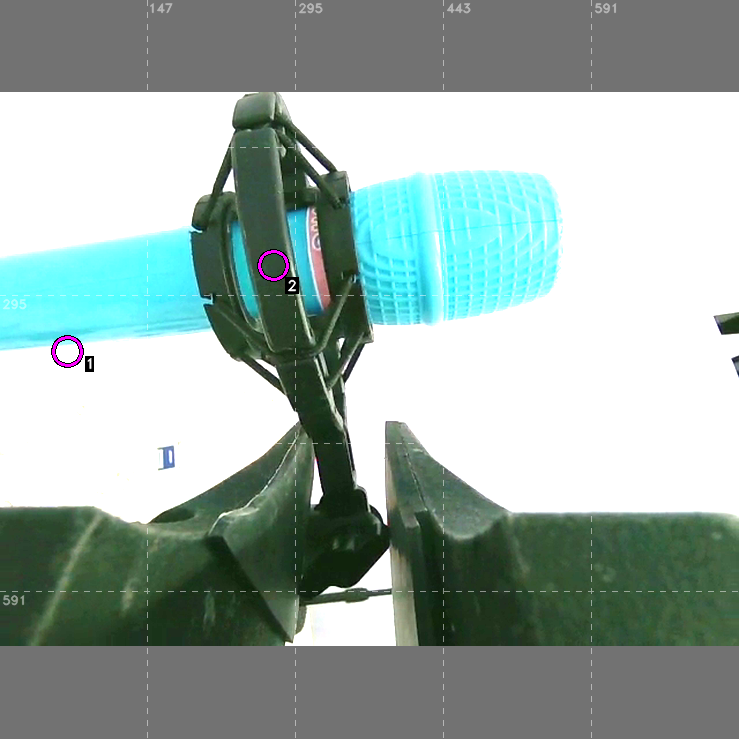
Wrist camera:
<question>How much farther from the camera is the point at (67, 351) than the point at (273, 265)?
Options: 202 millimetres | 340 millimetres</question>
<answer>340 millimetres</answer>
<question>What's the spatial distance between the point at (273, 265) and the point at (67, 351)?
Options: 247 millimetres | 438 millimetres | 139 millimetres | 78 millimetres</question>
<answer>438 millimetres</answer>
